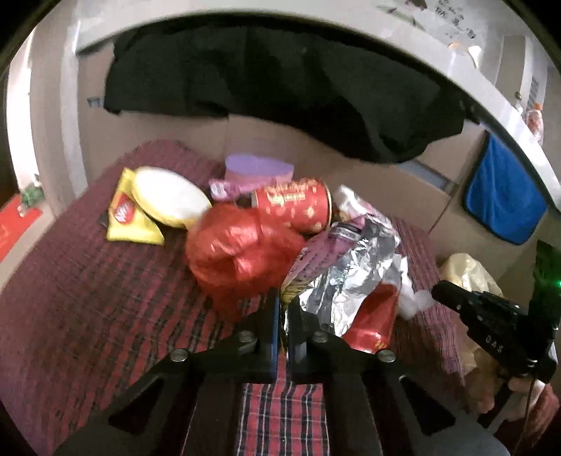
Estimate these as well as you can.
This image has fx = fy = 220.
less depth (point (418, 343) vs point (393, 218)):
point (418, 343)
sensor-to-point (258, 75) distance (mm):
250
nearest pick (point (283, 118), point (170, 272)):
point (170, 272)
